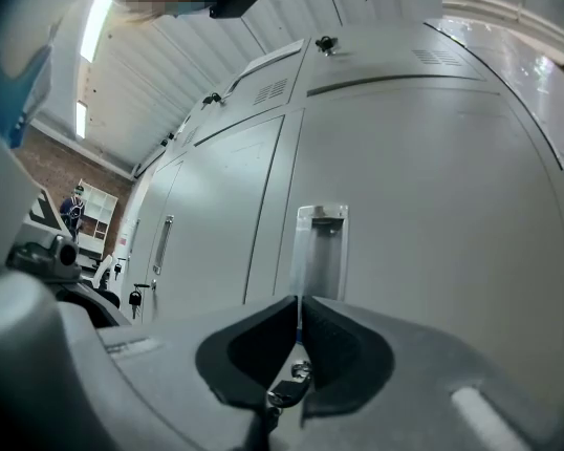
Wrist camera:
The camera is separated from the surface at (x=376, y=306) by 0.086 m.
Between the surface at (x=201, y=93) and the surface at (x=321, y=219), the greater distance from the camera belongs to the surface at (x=201, y=93).
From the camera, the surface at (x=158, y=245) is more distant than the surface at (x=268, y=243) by 0.125 m.
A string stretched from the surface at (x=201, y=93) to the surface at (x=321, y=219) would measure 2.445 m.
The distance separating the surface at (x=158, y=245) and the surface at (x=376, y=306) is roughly 0.350 m.
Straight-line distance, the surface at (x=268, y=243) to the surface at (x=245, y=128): 0.204 m.
